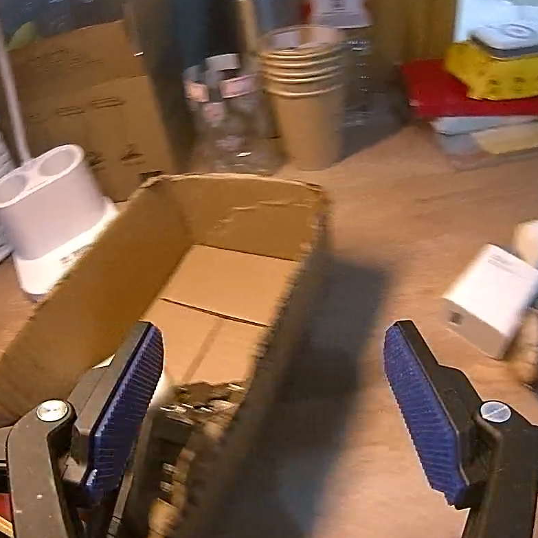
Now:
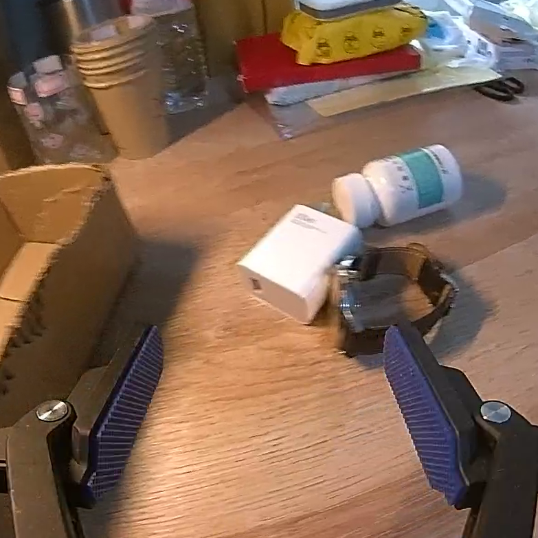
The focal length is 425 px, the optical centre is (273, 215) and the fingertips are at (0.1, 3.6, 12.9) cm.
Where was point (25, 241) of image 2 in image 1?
[195, 243]
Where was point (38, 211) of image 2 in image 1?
[221, 217]
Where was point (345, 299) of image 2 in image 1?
out of view
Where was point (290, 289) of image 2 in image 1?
[493, 326]
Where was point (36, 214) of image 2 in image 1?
[219, 219]
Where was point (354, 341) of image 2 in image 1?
out of view
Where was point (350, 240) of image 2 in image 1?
out of view
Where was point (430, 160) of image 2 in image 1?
out of view
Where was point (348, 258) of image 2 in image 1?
out of view
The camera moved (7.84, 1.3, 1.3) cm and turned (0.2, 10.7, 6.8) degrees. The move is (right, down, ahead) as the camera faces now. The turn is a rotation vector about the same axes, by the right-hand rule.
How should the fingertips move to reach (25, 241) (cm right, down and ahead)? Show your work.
Match in image 1: (195, 243)
Lens distortion: too large to triangulate
Depth by eye ≈ 29.3 cm
Right of the camera ≈ -19.6 cm
Down from the camera ≈ 2.0 cm
Offset = (right, down, depth) - fingertips = (-19.6, 2.0, 29.3) - (0.1, 3.6, 12.9) = (-19.7, -1.6, 16.4) cm
Between the fingers? no
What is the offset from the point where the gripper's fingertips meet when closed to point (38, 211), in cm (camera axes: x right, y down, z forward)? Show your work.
Match in image 1: (221, 217)
Lens distortion: too large to triangulate
Depth by eye ≈ 27.2 cm
Right of the camera ≈ -16.9 cm
Down from the camera ≈ -0.3 cm
Offset = (right, down, depth) - fingertips = (-16.9, -0.3, 27.2) - (0.1, 3.6, 12.9) = (-17.0, -3.9, 14.3) cm
Between the fingers? no
